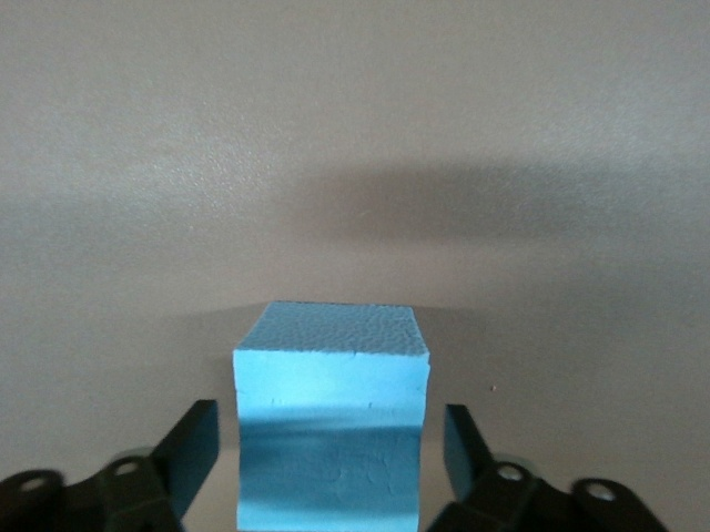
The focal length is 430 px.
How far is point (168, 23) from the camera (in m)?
0.16
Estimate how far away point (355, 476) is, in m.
0.13
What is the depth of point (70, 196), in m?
0.17
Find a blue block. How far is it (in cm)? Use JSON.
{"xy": [331, 410], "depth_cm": 12.2}
